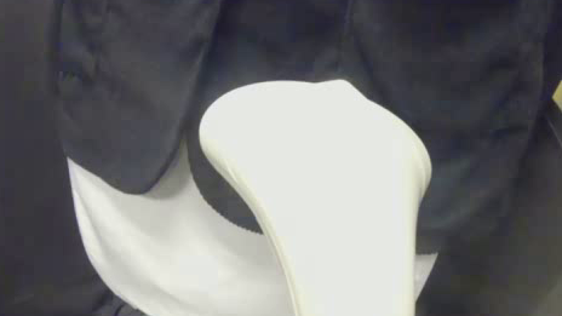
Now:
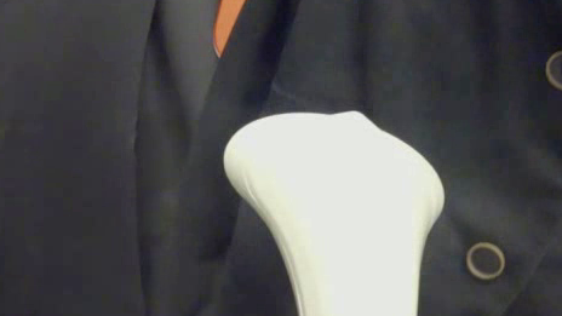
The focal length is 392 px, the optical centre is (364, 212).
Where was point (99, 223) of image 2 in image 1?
[47, 167]
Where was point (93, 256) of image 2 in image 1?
[47, 201]
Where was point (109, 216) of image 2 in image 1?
[54, 159]
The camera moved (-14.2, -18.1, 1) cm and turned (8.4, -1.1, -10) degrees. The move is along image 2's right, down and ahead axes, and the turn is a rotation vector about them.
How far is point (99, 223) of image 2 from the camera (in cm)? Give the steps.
In image 1: (47, 167)
Lens distortion: too large to triangulate
Estimated depth ≈ 73.6 cm
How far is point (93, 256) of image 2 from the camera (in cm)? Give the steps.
In image 1: (47, 201)
Lens distortion: too large to triangulate
Estimated depth ≈ 75.5 cm
